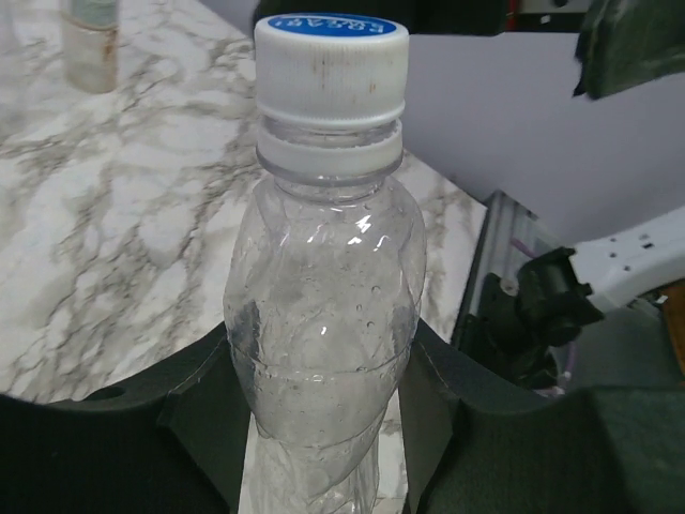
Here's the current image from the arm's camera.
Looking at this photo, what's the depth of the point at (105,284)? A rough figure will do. 0.37 metres.
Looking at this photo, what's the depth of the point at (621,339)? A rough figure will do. 0.67 metres.
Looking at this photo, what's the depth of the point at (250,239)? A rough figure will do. 0.09 metres.
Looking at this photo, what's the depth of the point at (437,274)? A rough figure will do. 0.57 metres.
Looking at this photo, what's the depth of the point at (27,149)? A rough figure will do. 0.40 metres.
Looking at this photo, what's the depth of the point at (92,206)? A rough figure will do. 0.40 metres.
